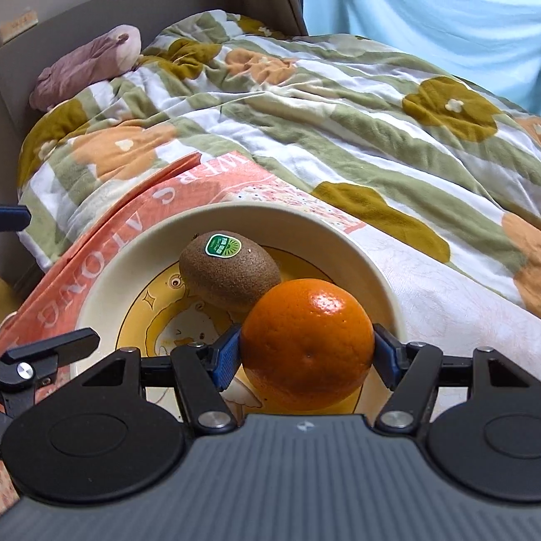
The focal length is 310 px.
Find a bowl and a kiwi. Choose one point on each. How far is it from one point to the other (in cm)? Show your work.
Bowl: at (132, 272), depth ≈ 19.5 cm
Kiwi: at (229, 275), depth ≈ 17.1 cm
Offset across the image ≈ 7.9 cm
Depth offset = 19.5 − 17.1 = 2.4 cm
Total distance = √(offset across the image² + depth offset²) = √(7.9² + 2.4²) = 8.3 cm
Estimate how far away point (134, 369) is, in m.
0.075
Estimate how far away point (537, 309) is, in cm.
38.3
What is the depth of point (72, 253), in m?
0.197
